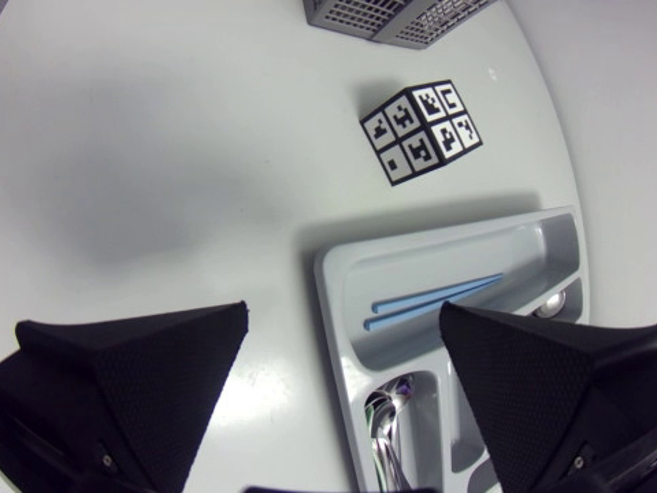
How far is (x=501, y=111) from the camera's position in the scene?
352 millimetres

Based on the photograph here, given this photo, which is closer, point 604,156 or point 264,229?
point 264,229

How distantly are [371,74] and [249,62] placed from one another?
112 millimetres

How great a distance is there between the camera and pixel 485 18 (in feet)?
1.290

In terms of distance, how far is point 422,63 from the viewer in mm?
284

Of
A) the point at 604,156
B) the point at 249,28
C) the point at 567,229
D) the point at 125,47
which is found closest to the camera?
the point at 125,47

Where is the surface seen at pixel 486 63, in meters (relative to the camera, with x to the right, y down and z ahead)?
(0.229, -0.267, 0.356)

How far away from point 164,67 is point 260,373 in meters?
0.216

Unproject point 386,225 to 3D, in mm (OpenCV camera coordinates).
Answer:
(45, -16, 238)

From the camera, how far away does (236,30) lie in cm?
19.4

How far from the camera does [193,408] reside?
2.80 inches

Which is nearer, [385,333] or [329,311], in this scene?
[329,311]

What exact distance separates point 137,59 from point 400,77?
0.235 meters

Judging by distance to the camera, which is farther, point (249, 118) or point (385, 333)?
point (385, 333)

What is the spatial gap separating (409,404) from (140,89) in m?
0.304

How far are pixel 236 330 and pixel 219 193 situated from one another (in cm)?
11.1

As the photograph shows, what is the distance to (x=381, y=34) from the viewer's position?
0.233 metres

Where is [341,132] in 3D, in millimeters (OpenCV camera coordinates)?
(9, -88, 228)

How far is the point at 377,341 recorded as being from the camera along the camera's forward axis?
8.62 inches

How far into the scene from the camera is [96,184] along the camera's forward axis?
14.8 cm

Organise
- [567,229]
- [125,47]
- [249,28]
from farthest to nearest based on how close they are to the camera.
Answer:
[567,229] → [249,28] → [125,47]

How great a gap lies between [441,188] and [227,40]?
0.739 feet

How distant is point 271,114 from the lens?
0.667 feet
